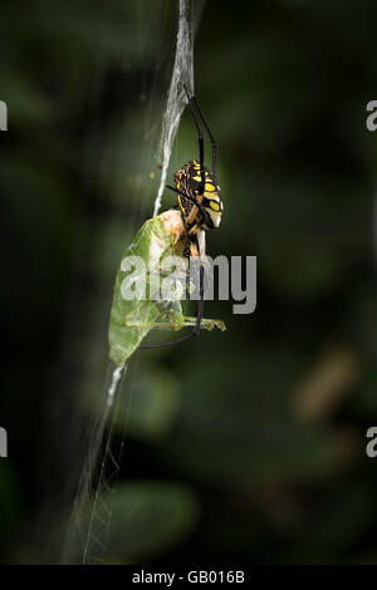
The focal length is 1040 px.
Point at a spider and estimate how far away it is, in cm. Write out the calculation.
Position in the image: (197, 205)
Endpoints: (187, 338), (195, 97)
Apparent size = √((195 − 187)² + (338 − 97)²) = 241 px
Actual size ≈ 5.4 cm
Distance = focal length × actual size / apparent size = 1040 × 5.4 / 241 = 23.3 cm
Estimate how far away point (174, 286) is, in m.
0.24
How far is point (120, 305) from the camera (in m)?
0.24
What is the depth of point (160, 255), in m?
0.24
